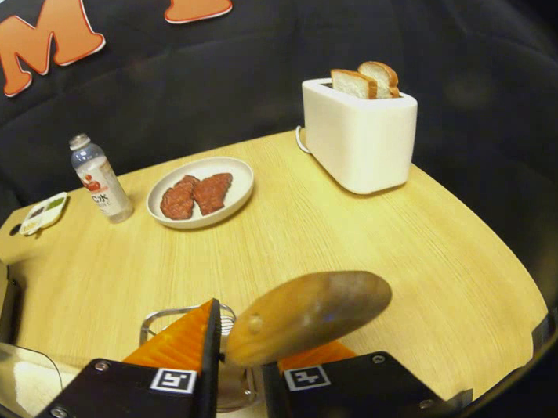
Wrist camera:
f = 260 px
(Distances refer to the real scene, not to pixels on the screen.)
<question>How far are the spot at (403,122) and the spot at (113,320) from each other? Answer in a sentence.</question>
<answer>The distance of the spot at (403,122) from the spot at (113,320) is about 0.475 metres.</answer>
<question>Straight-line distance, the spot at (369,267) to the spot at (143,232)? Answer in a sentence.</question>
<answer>The segment joining the spot at (369,267) and the spot at (143,232) has a length of 0.345 metres.</answer>
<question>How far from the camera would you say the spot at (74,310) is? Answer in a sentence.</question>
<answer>The photo places the spot at (74,310) at a depth of 0.241 metres.</answer>
